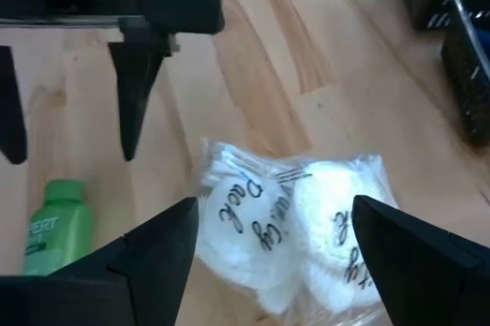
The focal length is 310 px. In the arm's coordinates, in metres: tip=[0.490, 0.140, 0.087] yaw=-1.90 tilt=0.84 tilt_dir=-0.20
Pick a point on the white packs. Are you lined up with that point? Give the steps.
White packs: at (289, 228)
Where the gripper would land if lowered straight down: (289, 245)
Offset right in the image ≈ 0.001 m
Offset up in the image ≈ 0.010 m
Image right, in the arm's axes = (cos(yaw), sin(yaw)) = (cos(-1.90), sin(-1.90)) = (-0.323, -0.946)
Image up, in the arm's axes = (-sin(yaw), cos(yaw)) = (0.946, -0.323)
Move = offset right · image right + offset up · image up = 0.001 · (-0.323, -0.946) + 0.010 · (0.946, -0.323) = (0.009, -0.004) m
Target = tip + move = (0.490, 0.140) + (0.009, -0.004) = (0.499, 0.136) m
Distance to move = √(0.009² + (-0.004)²) = 0.010 m
Lined up (within 0.02 m)? 0.010 < 0.02, so yes
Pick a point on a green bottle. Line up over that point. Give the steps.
Green bottle: at (53, 228)
Where the gripper would land if lowered straight down: (289, 245)
Offset right in the image ≈ -0.140 m
Offset up in the image ≈ 0.014 m
Image right, in the arm's axes = (cos(yaw), sin(yaw)) = (cos(-1.90), sin(-1.90)) = (-0.323, -0.946)
Image up, in the arm's axes = (-sin(yaw), cos(yaw)) = (0.946, -0.323)
Move = offset right · image right + offset up · image up = -0.140 · (-0.323, -0.946) + 0.014 · (0.946, -0.323) = (0.058, 0.128) m
Target = tip + move = (0.490, 0.140) + (0.058, 0.128) = (0.548, 0.268) m
Distance to move = √(0.058² + 0.128²) = 0.141 m
Lined up before the move (within 0.02 m)? 0.141 ≥ 0.02, so no
